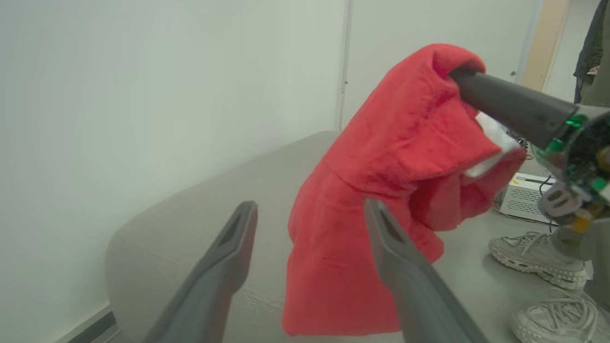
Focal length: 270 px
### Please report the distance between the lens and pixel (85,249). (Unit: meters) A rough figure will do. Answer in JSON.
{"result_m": 0.60}

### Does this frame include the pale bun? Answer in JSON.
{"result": false}

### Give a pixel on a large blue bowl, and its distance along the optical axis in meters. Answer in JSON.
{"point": null, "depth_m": null}

